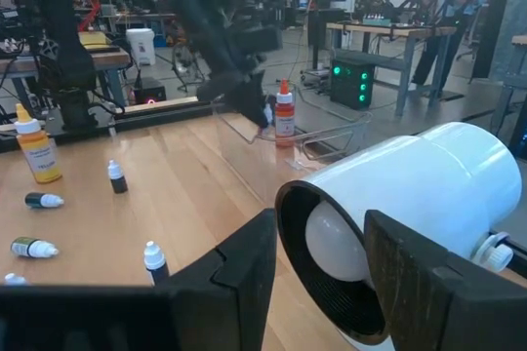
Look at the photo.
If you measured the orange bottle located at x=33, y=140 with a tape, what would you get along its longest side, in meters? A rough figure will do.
0.1 m.
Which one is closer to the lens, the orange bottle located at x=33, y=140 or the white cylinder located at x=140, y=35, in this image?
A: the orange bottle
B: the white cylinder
A
